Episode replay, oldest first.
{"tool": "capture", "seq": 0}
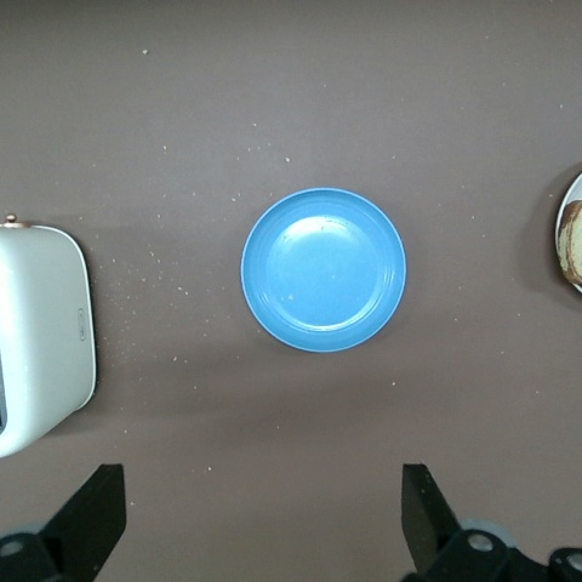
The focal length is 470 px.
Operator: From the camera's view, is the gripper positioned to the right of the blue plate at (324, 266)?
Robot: No.
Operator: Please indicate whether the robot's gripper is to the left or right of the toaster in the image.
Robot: Right.
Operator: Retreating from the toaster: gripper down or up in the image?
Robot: Down.
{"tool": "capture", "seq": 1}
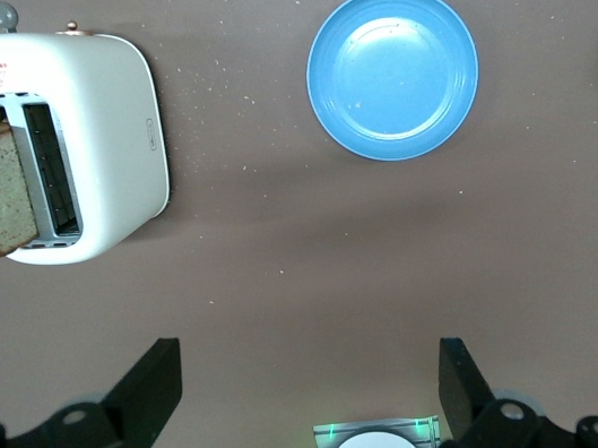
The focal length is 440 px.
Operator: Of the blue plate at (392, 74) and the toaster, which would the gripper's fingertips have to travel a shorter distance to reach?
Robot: The toaster.
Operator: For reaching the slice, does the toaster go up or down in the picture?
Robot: Down.
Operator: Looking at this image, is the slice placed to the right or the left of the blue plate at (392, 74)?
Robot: Left.
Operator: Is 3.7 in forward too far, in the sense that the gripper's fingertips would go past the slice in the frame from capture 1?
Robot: No.
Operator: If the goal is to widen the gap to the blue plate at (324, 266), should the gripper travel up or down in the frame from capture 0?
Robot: Down.
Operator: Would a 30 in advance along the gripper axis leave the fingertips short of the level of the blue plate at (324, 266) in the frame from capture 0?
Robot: No.
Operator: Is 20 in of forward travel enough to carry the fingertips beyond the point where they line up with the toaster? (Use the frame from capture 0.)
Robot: Yes.
